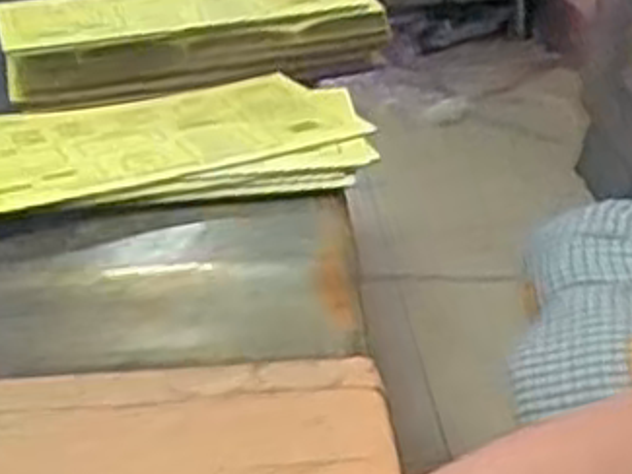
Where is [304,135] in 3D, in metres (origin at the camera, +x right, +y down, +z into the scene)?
(-0.009, -0.073, 0.901)

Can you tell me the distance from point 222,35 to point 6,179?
0.262 m

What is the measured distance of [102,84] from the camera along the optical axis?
3.232 ft

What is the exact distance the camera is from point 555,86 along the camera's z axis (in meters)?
2.737

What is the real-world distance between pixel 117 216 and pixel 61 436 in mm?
252

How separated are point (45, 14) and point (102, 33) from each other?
0.261ft

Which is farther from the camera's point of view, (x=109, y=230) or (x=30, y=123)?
(x=30, y=123)

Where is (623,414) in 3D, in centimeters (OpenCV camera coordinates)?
(9.0, 5.2, 36.9)

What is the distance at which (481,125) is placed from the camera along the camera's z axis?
2645 mm

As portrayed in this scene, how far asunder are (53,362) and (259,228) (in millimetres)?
189

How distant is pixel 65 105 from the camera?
3.231 ft

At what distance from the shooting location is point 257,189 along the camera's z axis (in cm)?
83.8

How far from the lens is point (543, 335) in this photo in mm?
1127

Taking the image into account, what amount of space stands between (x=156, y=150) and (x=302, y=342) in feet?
0.832

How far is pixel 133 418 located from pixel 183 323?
0.103 m

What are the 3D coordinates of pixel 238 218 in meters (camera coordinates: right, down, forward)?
(-0.051, -0.012, 0.811)

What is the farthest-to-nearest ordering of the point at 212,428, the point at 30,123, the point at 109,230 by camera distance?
the point at 30,123
the point at 109,230
the point at 212,428

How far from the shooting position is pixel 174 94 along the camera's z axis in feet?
3.249

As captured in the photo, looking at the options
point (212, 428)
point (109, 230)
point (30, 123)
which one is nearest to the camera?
point (212, 428)

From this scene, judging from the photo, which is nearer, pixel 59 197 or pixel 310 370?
pixel 310 370

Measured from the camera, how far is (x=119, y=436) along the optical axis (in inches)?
23.10

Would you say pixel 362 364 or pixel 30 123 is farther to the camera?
pixel 30 123

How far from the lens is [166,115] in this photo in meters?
0.954
